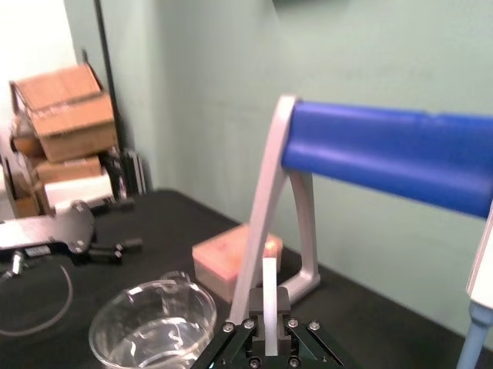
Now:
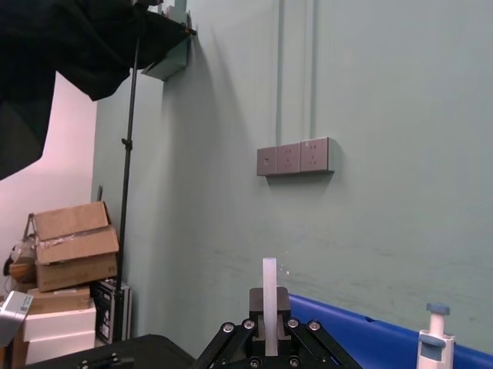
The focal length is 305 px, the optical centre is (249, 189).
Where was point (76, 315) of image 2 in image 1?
[91, 182]
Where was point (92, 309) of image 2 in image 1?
[105, 176]
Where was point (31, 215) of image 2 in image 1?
[12, 83]
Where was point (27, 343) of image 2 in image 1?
[53, 208]
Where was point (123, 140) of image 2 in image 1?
out of view
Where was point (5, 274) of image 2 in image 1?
[13, 150]
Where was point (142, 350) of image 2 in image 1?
[153, 200]
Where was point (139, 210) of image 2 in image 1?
[130, 69]
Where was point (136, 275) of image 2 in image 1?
[142, 141]
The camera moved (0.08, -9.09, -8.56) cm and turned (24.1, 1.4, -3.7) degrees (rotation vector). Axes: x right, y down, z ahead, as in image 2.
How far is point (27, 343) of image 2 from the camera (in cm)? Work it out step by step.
Match in image 1: (53, 208)
Lens distortion: small
With the camera's turn undone = (53, 208) rotated by (-24.1, -1.4, 3.7) degrees = (13, 335)
Shift in x = 13 - 27 = -14 px
Pixels from centre = 13 - 249 = -236 px
Depth = (focal length * move right - pixels from centre * move ahead) / shift = (305 * 0.08 - (-236) * (-8.56)) / (-14) = (24.4 - 2020.16) / (-14) = -1995.76 / (-14) = 142.6 cm
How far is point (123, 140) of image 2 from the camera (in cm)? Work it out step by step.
Match in image 1: out of view, so can't triangulate
Depth by eye ≈ 112.9 cm
